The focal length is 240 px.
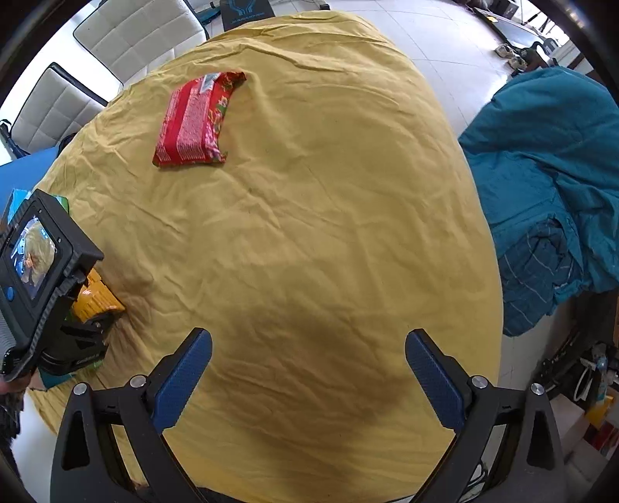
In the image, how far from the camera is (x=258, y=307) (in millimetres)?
182

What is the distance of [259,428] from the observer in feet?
0.621

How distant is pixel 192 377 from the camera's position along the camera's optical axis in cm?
8.6

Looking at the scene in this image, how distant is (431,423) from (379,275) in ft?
0.545

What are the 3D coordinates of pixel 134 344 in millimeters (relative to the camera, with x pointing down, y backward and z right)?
(91, -201, -192)

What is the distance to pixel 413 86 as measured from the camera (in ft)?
0.519

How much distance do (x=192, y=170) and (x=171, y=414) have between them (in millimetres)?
196

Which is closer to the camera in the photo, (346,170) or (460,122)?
(346,170)

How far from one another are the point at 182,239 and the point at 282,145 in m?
0.118

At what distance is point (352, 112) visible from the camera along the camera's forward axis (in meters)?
0.162

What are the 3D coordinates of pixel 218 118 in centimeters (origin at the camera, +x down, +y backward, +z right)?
(-12.9, -17.5, -8.0)

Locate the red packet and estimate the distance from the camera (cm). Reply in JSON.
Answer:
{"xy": [195, 122], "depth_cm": 16.2}

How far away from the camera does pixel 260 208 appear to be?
181 millimetres

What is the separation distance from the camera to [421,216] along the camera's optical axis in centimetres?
16.2

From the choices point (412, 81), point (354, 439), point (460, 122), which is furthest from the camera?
point (460, 122)

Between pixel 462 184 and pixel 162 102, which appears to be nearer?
pixel 462 184

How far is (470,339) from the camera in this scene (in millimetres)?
166

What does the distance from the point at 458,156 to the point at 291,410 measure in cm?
26.8
